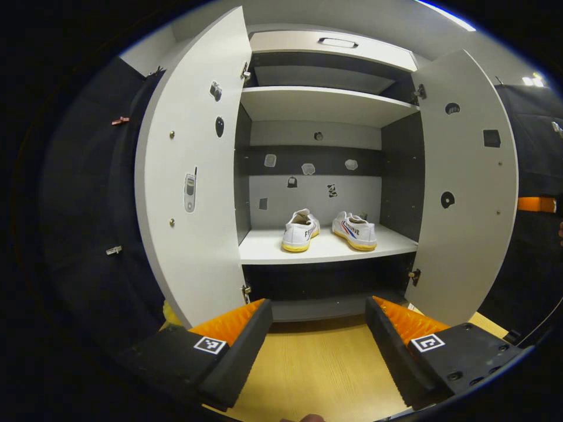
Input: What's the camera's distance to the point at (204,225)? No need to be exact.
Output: 24 centimetres
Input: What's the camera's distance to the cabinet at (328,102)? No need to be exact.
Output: 41 centimetres
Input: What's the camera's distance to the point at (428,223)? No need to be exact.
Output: 34 centimetres
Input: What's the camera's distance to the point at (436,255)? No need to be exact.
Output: 30 centimetres
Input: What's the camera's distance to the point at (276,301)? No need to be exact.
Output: 48 centimetres
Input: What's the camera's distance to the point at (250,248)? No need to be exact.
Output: 46 centimetres
